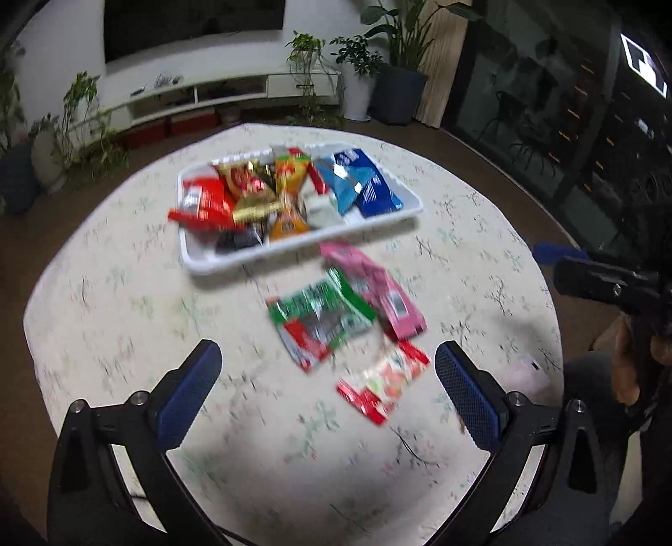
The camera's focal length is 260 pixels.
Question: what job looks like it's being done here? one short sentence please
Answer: snack packets seem to be getting sorted between the table and a tray.

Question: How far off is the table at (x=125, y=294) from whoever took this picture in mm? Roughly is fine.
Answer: 225

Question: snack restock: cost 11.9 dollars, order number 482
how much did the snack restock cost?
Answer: 11.9 dollars

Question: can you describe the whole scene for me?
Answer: a gripper is held over a table with a pale, plant-patterned cover, where a white tray full of colourful snack packets sits near a few loose ones. behind it there's a low white cabinet, a dark screen on the wall and several potted plants. dark glass panels run along the right side, and part of another gripper shows at the right edge.

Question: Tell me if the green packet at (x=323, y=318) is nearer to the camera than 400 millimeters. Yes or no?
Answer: yes

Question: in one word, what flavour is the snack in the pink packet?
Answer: unknown

